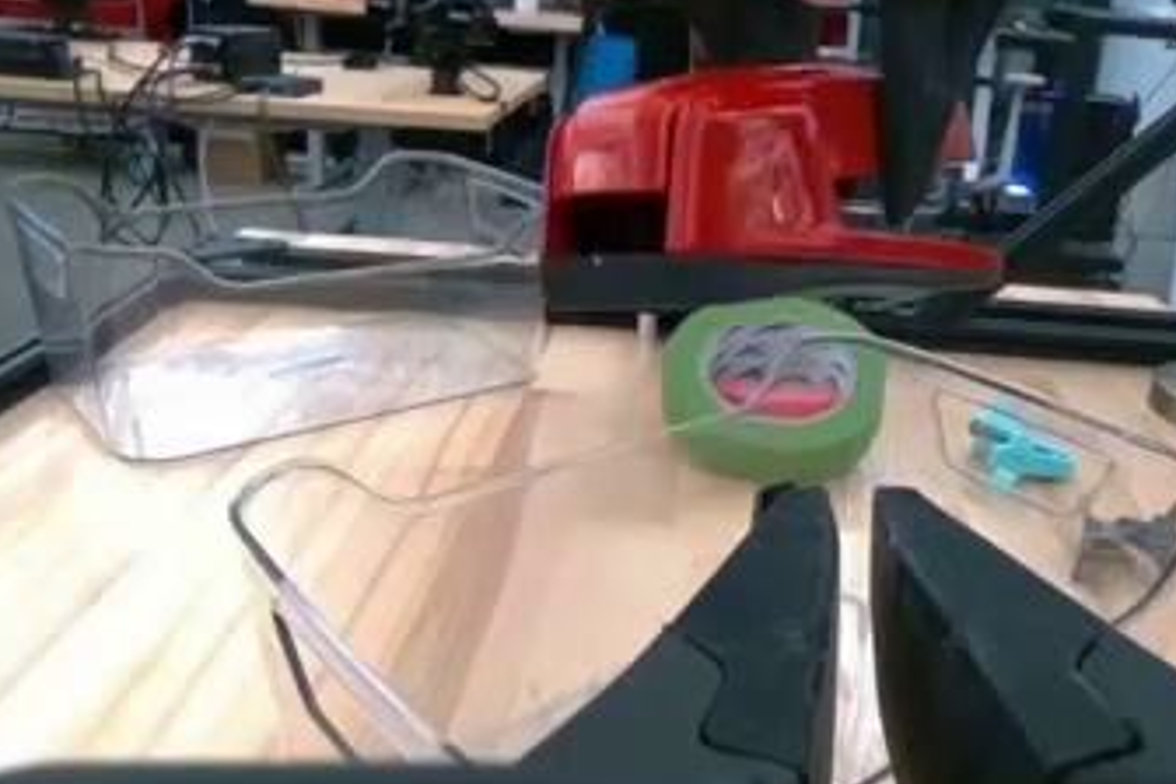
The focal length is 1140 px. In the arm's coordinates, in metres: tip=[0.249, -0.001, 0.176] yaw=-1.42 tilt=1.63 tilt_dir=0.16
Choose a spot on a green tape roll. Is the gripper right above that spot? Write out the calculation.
Green tape roll: pixel (771, 449)
Going straight down, the gripper lands: below the picture
Gap right in the picture ≈ 0.008 m
Gap up in the picture ≈ 0.413 m
Picture right, in the arm's axes = (cos(yaw), sin(yaw)) = (cos(-1.42), sin(-1.42)) = (0.150, -0.989)
Picture up, in the arm's axes = (-sin(yaw), cos(yaw)) = (0.989, 0.150)
Move = gap right × picture right + gap up × picture up = 0.008 × (0.150, -0.989) + 0.413 × (0.989, 0.150) = (0.410, 0.054) m
Target = tip + move = (0.249, -0.001) + (0.410, 0.054) = (0.659, 0.053) m
Length of the move = √(0.410² + 0.054²) = 0.414 m
Lined up (within 0.02 m)? 0.414 ≥ 0.02, so no
